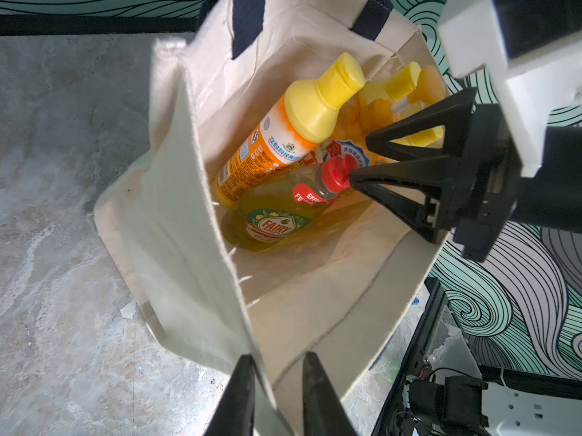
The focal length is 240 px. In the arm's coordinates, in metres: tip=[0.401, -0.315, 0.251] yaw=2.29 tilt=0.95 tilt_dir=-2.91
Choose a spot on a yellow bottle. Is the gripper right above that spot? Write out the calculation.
Yellow bottle: pixel (298, 124)
Spot straight below the gripper: (166, 330)
Offset right in the picture ≈ 0.053 m
Offset up in the picture ≈ 0.162 m
Picture right, in the arm's axes = (cos(yaw), sin(yaw)) = (cos(2.29), sin(2.29)) = (-0.659, 0.752)
Picture up, in the arm's axes = (-sin(yaw), cos(yaw)) = (-0.752, -0.659)
Move = offset right * picture right + offset up * picture up = 0.053 * (-0.659, 0.752) + 0.162 * (-0.752, -0.659) = (-0.157, -0.067) m
New position = tip + move = (0.401, -0.315) + (-0.157, -0.067) = (0.244, -0.382) m
Length of the move = sqrt((-0.157)^2 + (-0.067)^2) = 0.171 m
Lined up (within 0.02 m)? 0.171 >= 0.02, so no
